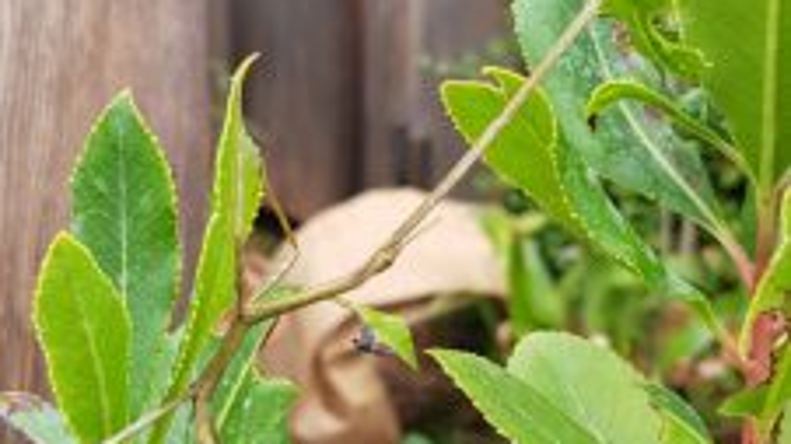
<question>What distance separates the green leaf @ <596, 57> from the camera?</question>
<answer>44.8 cm</answer>
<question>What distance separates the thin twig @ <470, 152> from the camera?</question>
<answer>38.2 cm</answer>
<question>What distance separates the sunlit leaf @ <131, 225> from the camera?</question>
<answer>45.6 cm</answer>
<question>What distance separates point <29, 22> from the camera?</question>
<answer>66.1 cm</answer>
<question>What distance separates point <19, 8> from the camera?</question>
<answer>65.6 cm</answer>
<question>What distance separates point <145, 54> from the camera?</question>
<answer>70.3 cm</answer>
